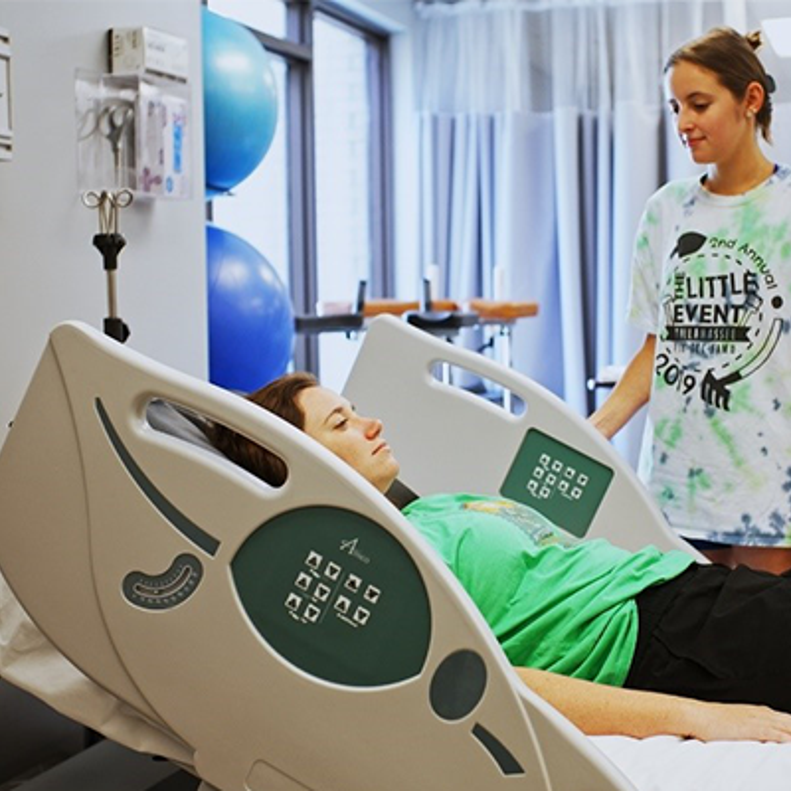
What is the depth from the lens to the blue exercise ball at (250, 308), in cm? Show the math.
Edge pixels: (237, 234), (240, 393)
Actual size parallel to the image plane ≈ 35.6 cm
Apparent size = √((240 - 237)² + (393 - 234)²) = 159 px
Focal length ≈ 1320 px
Distance = focal length × actual size / apparent size = 1320 × 35.6 / 159 = 295.5 cm
